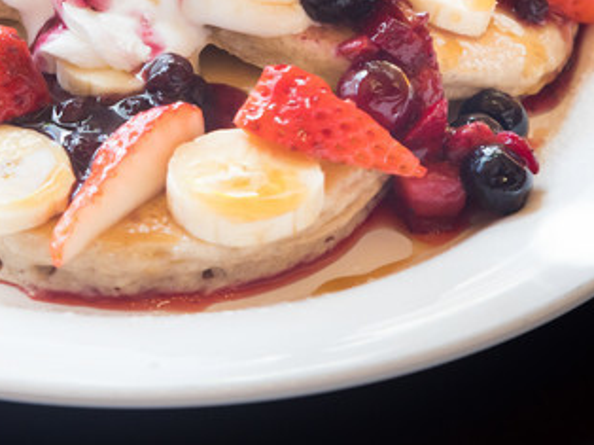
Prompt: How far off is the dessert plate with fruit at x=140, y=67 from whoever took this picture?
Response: ~515 mm

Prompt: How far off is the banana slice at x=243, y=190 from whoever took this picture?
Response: ~480 mm

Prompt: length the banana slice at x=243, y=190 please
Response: ~32 mm

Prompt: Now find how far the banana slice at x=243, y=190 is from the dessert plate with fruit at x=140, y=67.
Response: ~46 mm

